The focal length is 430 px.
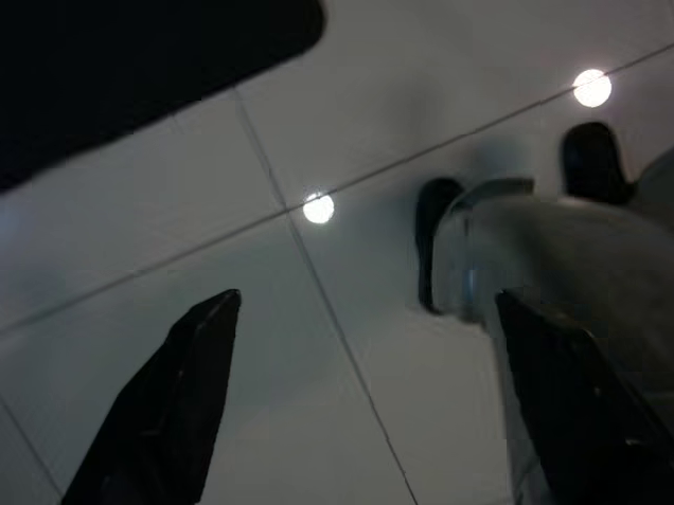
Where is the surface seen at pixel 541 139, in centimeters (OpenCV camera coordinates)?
(27.4, -15.2, 56.6)

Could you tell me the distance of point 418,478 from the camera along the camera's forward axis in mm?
676

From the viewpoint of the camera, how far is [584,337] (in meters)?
0.08

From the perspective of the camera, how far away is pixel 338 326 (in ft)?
2.06

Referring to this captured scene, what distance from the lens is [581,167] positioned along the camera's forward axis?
566 mm

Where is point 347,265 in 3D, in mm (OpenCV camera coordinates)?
(14, 18, 612)

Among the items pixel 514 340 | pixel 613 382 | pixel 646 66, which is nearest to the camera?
pixel 613 382

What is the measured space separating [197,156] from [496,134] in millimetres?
407

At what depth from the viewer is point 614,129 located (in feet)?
1.84

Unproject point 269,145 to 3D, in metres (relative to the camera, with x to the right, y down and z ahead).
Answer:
(-0.093, -0.147, 0.584)

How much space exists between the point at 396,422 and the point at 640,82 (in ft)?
1.93

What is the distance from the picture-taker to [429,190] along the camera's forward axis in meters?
0.58

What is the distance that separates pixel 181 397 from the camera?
0.244 ft

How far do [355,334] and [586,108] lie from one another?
0.44 meters

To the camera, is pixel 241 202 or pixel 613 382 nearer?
pixel 613 382

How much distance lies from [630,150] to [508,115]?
0.17 meters

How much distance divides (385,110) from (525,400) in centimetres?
52.6

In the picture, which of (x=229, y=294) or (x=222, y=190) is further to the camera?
(x=222, y=190)

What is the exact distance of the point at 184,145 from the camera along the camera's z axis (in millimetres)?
578

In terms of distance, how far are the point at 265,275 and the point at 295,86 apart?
26.6cm

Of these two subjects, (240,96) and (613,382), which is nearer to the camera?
(613,382)

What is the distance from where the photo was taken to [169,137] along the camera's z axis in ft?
1.89

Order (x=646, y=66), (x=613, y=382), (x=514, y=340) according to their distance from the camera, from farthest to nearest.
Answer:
(x=646, y=66) → (x=514, y=340) → (x=613, y=382)
